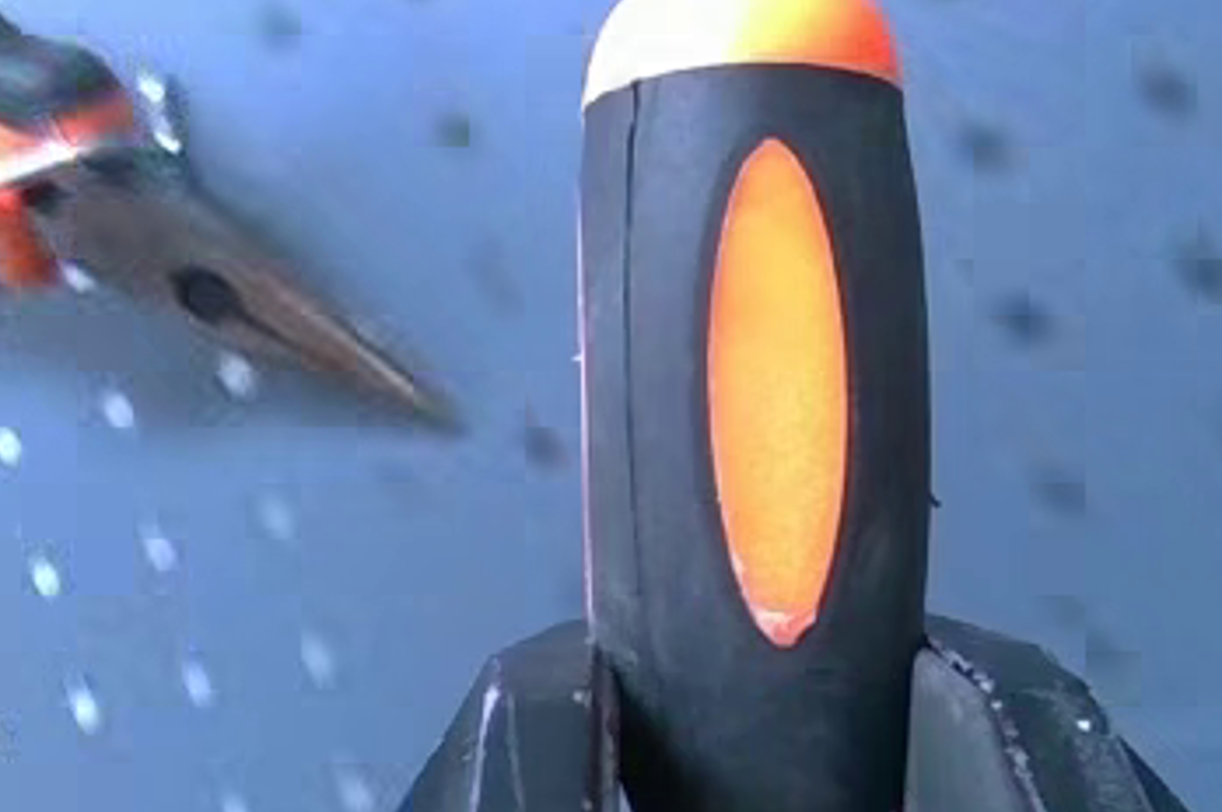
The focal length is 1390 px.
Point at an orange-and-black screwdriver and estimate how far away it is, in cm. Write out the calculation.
Pixel: (758, 484)
Edges: (591, 590), (923, 584)
Size in pixels = sqrt((923 - 591)^2 + (590 - 584)^2) = 332 px
True size ≈ 2.2 cm
Distance = focal length * true size / size in pixels = 1390 * 2.2 / 332 = 9.2 cm
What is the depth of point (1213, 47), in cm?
17.0
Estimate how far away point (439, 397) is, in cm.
20.4
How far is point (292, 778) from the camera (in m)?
0.220
